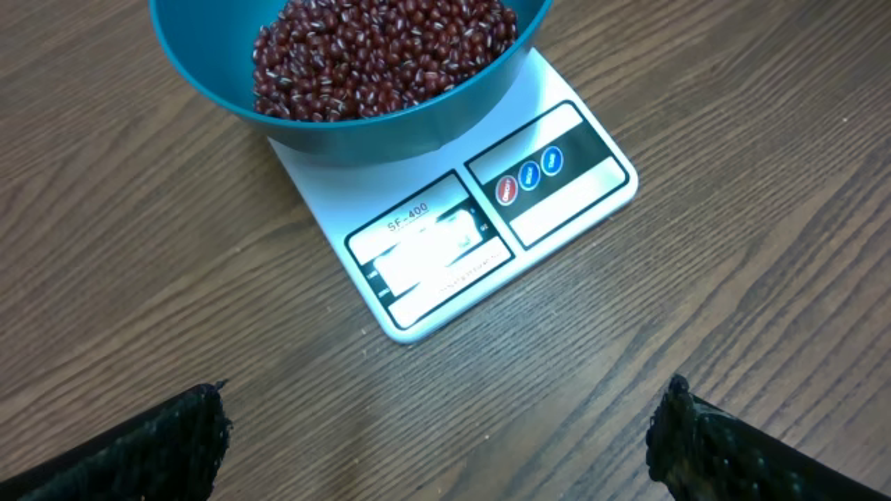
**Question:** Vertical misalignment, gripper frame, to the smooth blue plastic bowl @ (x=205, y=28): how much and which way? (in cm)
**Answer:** up 7.4

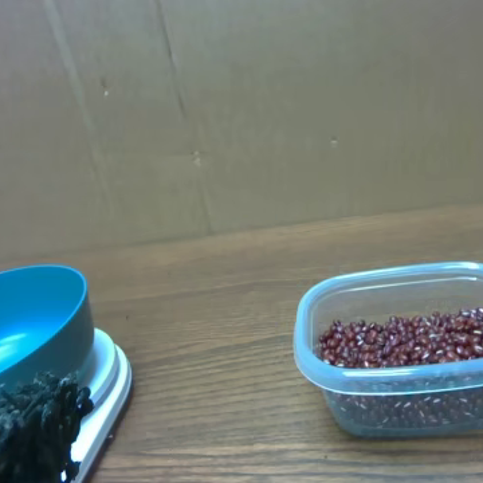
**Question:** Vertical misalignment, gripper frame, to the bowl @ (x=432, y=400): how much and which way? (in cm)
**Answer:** down 12.4

